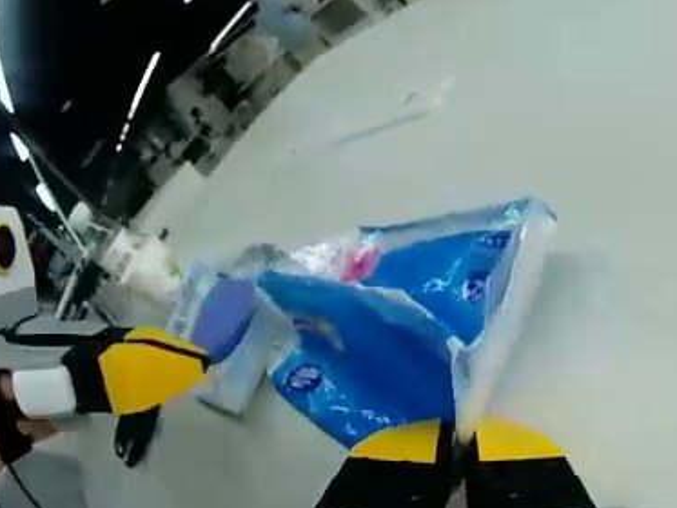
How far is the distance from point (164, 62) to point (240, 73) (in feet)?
4.058

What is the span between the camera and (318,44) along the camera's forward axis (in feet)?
10.858

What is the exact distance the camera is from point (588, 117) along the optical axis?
0.161m

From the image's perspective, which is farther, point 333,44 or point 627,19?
point 333,44

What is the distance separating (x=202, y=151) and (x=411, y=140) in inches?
217.94

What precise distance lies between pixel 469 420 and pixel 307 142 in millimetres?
425

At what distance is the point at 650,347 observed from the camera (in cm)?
8.6

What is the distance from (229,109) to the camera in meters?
5.219

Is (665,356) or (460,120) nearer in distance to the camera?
(665,356)

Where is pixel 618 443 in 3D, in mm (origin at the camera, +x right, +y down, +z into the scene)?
(75, 57, 78)

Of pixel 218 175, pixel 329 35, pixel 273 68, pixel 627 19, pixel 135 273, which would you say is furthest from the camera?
pixel 273 68

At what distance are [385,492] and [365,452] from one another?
1.7cm

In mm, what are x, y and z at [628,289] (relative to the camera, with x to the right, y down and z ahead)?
(96, 13, 101)

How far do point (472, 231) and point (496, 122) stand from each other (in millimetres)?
121

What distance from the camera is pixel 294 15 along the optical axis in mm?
3120

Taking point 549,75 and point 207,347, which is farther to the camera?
point 207,347

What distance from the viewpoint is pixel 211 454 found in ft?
0.726

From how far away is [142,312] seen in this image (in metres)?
0.612

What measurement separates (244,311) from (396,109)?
0.223m

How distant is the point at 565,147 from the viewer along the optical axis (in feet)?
0.528

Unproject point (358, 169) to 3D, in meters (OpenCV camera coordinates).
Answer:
(0.015, -0.068, 0.308)

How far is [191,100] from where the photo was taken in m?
5.081

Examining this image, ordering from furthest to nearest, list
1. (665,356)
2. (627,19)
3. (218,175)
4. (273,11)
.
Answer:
(273,11) > (218,175) > (627,19) > (665,356)
